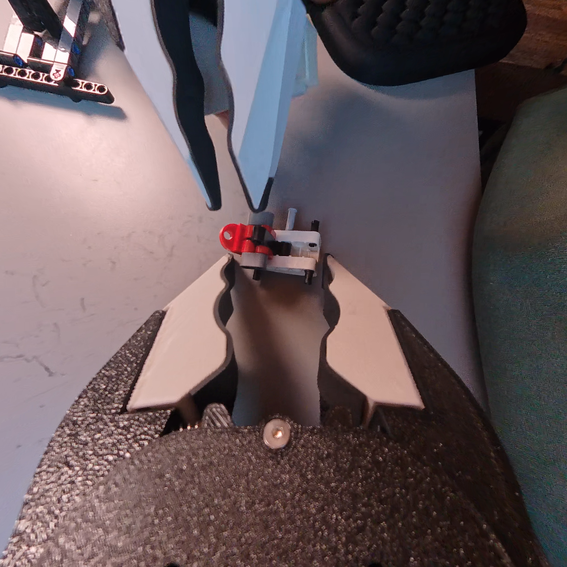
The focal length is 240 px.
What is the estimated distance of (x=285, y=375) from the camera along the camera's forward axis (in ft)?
0.47

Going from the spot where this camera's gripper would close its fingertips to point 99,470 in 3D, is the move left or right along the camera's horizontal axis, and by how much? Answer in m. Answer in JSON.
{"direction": "left", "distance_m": 0.038}

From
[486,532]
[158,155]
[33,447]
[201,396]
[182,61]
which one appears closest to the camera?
[486,532]

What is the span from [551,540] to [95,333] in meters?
0.26

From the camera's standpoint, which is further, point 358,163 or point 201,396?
point 358,163

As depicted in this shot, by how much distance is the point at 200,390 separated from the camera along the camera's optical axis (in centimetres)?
6.5

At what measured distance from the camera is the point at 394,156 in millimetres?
182

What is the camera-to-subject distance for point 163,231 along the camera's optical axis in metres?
0.15

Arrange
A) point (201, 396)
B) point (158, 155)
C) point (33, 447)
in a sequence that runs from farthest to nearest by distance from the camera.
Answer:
point (158, 155), point (33, 447), point (201, 396)

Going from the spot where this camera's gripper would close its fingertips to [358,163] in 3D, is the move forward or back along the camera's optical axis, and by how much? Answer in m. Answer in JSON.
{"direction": "forward", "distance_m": 0.025}

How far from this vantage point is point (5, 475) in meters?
0.12

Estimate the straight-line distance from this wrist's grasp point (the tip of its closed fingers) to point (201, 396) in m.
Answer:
0.10

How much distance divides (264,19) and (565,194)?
0.548 feet

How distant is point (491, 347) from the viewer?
13.7 centimetres

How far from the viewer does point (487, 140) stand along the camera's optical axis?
21.4 cm

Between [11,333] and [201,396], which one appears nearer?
[201,396]

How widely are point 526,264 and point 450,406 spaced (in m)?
0.11

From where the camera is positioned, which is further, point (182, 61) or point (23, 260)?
point (23, 260)

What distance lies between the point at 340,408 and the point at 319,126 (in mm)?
193

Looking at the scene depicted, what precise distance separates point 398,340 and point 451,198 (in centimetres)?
15.5

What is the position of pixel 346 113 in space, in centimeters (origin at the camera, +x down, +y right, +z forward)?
(-13.3, 4.9, 18.6)

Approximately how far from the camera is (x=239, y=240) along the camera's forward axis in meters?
0.13

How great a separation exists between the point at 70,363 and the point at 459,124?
32.0 cm

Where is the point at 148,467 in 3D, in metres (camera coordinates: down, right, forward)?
(0.036, -0.027, 0.047)

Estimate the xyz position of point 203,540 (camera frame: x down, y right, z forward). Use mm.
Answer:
(42, -13, 39)

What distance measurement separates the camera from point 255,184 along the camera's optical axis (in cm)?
9.8

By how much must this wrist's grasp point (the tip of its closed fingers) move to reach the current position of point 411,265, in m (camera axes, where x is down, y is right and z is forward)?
(0.002, 0.089, 0.012)
